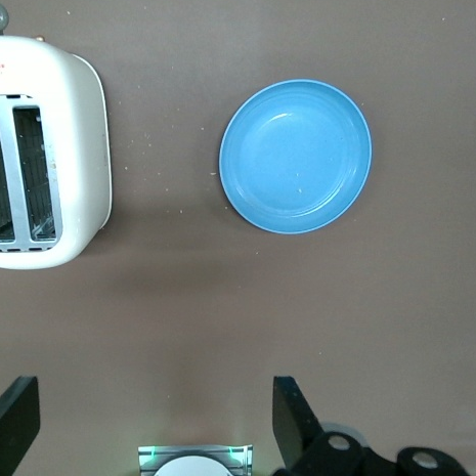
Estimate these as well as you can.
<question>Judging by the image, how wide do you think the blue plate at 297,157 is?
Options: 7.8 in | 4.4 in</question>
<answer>7.8 in</answer>
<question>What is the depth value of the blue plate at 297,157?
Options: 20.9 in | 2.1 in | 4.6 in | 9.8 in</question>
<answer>20.9 in</answer>
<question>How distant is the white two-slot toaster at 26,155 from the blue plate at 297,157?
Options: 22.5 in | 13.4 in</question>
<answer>13.4 in</answer>
